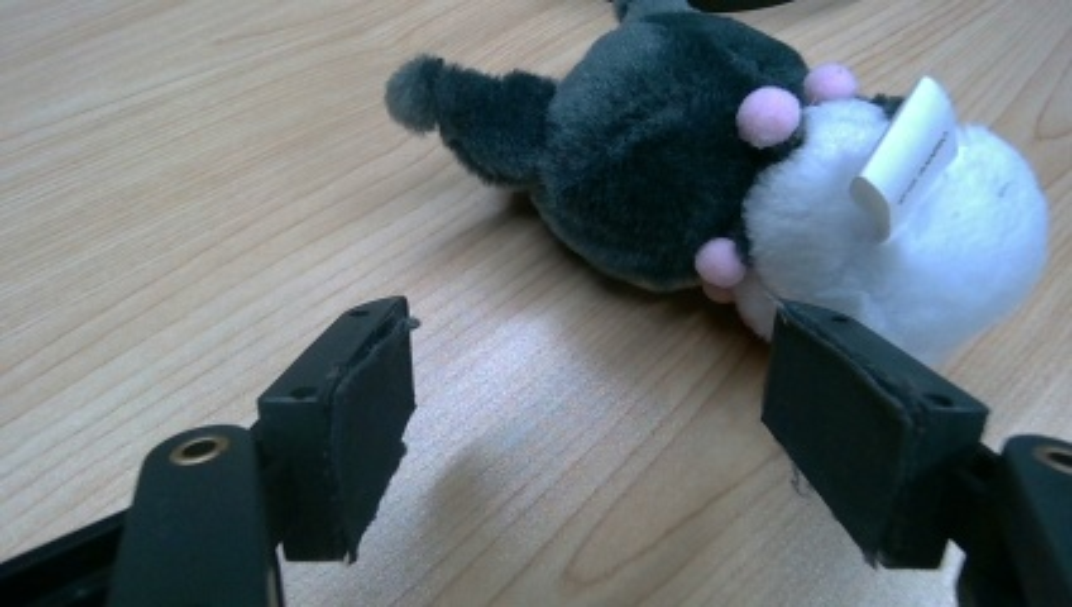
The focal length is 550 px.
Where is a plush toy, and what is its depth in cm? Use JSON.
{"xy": [686, 155], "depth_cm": 10.9}
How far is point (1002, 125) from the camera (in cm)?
16.8
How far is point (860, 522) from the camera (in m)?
0.072
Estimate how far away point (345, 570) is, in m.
0.109
